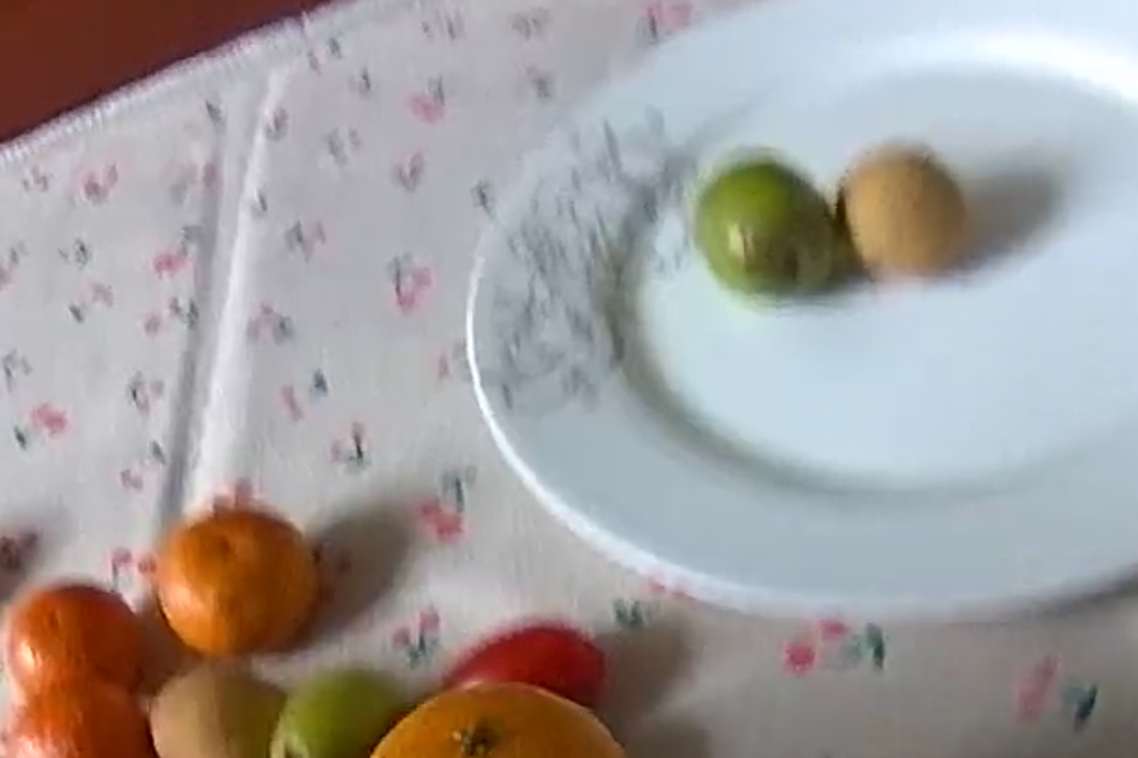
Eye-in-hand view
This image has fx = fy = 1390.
Is the green fruit at pixel x=759, y=223 more than 5.2 cm in width? Answer in JSON. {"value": false}
Which direction must the green fruit at pixel x=759, y=223 be moved, horizontally, to be centred in the photograph? Answer in JSON. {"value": "left"}
